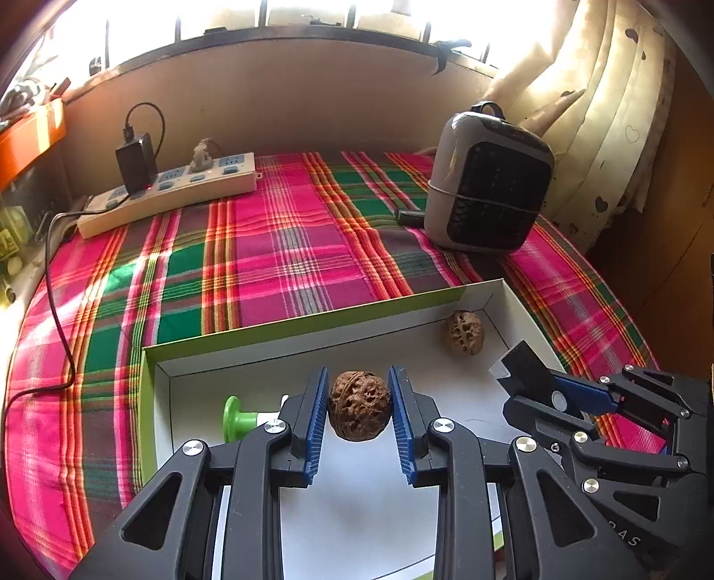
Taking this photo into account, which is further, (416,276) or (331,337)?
(416,276)

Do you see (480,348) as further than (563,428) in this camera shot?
Yes

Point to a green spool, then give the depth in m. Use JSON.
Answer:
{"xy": [239, 418], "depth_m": 0.113}

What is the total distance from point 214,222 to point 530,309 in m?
0.321

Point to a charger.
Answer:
[136, 165]

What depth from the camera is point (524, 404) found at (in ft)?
0.372

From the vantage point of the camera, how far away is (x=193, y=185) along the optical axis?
250 millimetres

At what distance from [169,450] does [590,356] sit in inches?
13.59

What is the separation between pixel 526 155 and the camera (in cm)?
17.4

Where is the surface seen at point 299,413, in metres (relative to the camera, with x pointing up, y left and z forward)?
(-0.037, 0.020, 0.086)

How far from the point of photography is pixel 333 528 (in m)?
0.105

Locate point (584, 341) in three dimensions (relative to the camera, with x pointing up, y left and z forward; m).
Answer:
(-0.039, -0.229, 0.206)

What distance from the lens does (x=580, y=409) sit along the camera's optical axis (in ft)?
0.361

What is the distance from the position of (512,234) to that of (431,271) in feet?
0.309

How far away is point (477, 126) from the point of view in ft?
0.543

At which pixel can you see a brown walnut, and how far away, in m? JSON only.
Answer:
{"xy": [359, 404], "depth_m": 0.101}

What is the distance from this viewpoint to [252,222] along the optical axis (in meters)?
0.249

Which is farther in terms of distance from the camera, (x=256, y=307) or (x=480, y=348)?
(x=256, y=307)

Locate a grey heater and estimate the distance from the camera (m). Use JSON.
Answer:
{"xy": [487, 196], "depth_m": 0.203}

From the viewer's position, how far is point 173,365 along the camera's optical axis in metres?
0.135

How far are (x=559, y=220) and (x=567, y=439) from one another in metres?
0.824
